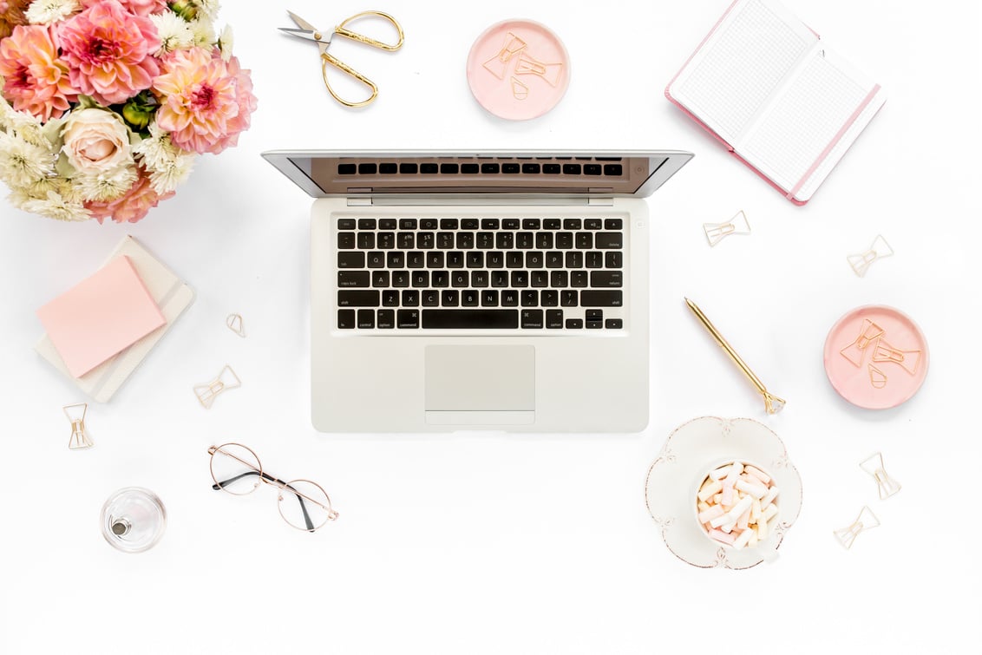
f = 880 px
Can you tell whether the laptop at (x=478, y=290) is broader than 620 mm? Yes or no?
no
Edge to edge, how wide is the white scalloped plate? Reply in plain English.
About 150 mm.
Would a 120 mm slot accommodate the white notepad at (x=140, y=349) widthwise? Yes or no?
yes
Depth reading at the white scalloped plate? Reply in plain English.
869 mm or so.
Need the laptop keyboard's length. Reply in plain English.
About 267 mm.
